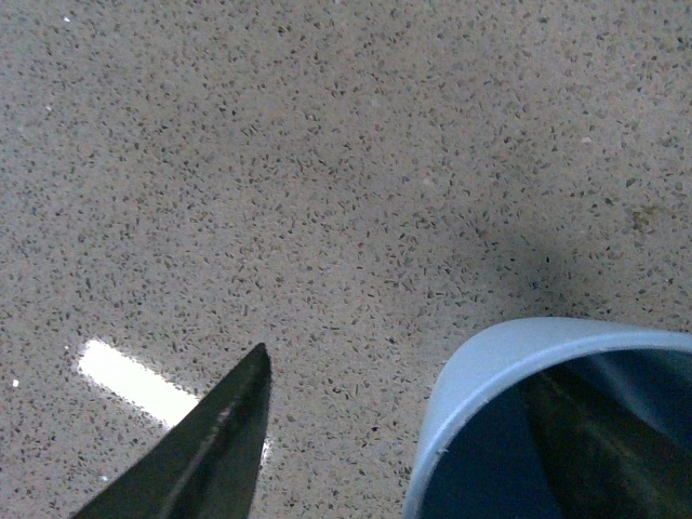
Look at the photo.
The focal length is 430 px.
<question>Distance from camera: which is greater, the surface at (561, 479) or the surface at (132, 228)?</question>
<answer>The surface at (132, 228)</answer>
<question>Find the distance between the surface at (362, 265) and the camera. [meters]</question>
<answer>0.177 meters</answer>
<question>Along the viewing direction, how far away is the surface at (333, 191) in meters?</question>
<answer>0.180 meters</answer>
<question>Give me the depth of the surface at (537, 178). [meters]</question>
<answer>0.168 meters</answer>
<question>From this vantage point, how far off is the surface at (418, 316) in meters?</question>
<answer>0.173 meters</answer>
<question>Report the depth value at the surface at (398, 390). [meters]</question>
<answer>0.174 meters</answer>
